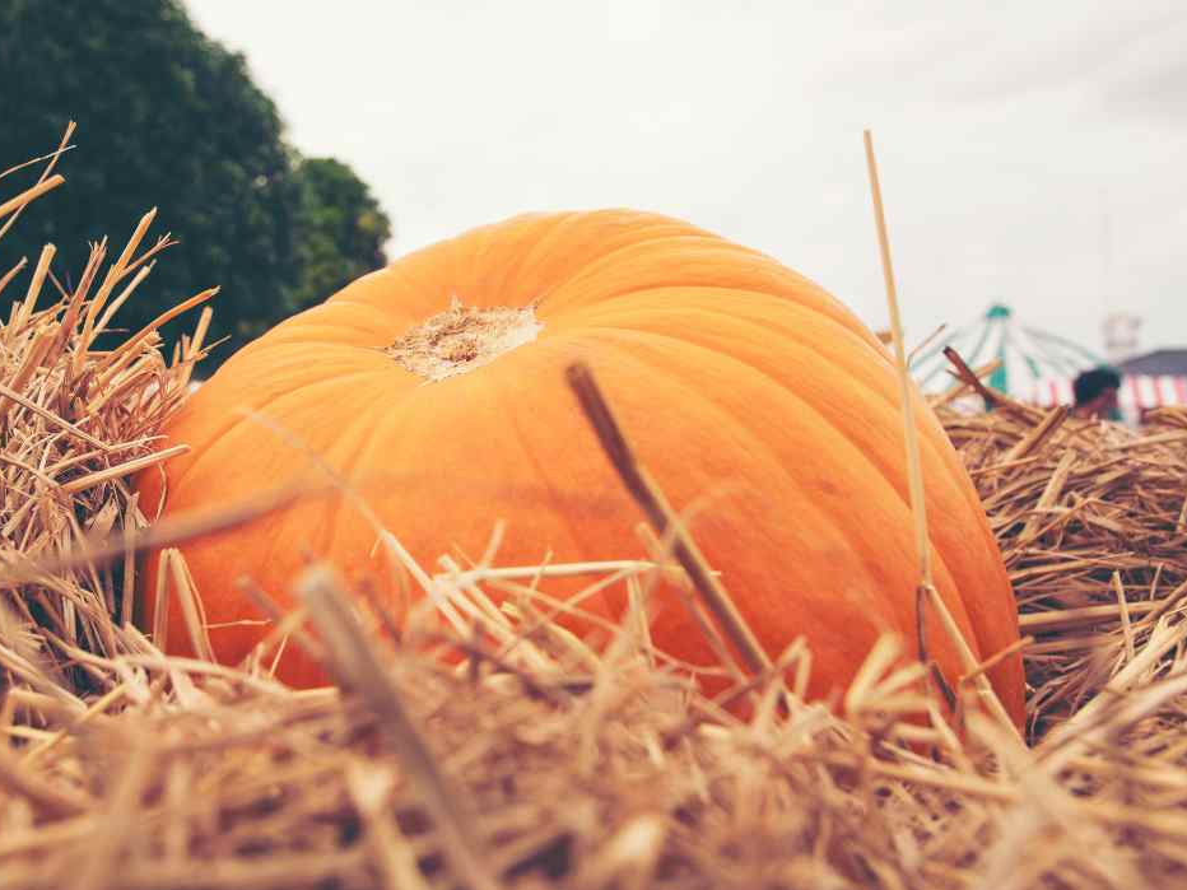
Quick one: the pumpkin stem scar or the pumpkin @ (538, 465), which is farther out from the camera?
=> That's the pumpkin stem scar.
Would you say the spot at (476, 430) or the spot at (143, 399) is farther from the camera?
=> The spot at (143, 399) is further away.
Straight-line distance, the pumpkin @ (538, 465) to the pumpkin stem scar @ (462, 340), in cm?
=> That's roughly 13.0cm.
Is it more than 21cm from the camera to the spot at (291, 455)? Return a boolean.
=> true
